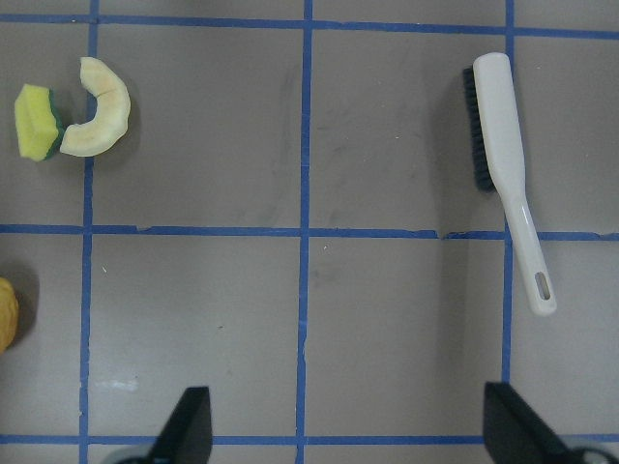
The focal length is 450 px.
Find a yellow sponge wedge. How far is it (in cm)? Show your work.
Position in the image: (36, 123)
Edges: (33, 85), (44, 158)
Size in the image = √((44 - 33)² + (158 - 85)²) = 74 px
True size ≈ 7.9 cm
Distance = focal length · true size / size in the image = 450 · 7.9 / 74 = 48.0 cm
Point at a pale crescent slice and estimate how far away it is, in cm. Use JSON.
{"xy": [114, 108], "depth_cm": 48.1}
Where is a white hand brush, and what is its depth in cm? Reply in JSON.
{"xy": [508, 165], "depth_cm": 46.3}
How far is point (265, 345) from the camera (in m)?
0.509
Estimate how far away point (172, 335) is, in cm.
50.5
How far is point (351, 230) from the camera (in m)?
0.512
